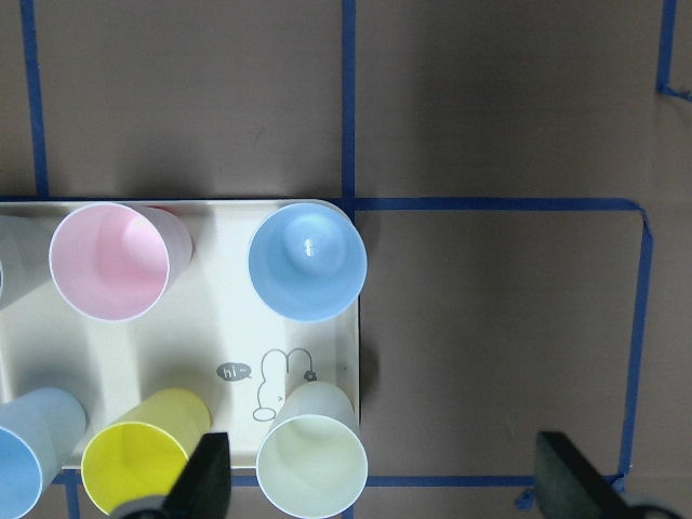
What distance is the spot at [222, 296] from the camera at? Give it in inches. It's 16 in away.
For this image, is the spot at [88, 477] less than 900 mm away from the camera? Yes.
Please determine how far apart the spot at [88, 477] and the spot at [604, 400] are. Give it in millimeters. Just about 405 mm.
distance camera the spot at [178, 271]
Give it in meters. 0.36 m, roughly.
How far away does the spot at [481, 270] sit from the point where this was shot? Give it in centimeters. The depth is 41 cm.
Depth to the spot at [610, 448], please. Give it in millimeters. Somewhere near 432 mm.
